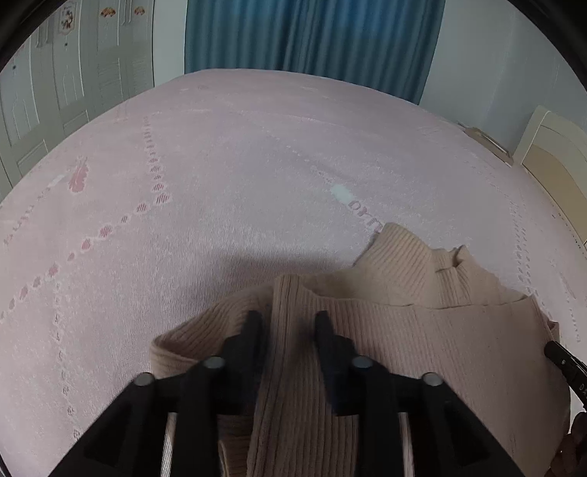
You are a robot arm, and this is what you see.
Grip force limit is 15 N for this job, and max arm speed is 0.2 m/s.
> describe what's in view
A beige knit garment lies bunched up on a pale pink bed cover with black gripper fingers in front of it, and a blue curtain and pale cabinet doors are in the background.
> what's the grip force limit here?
15 N
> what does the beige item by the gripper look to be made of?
It looks like a soft knit fabric.
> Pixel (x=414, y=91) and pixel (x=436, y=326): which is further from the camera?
Pixel (x=414, y=91).
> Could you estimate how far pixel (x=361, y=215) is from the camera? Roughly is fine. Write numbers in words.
Twenty-five centimetres.
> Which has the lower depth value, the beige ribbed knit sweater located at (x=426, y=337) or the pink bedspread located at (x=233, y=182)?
The beige ribbed knit sweater.
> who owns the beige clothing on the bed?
Can't tell who owns it from the photo.
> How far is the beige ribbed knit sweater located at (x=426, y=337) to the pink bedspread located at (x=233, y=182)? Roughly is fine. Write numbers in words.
Twenty-four centimetres.
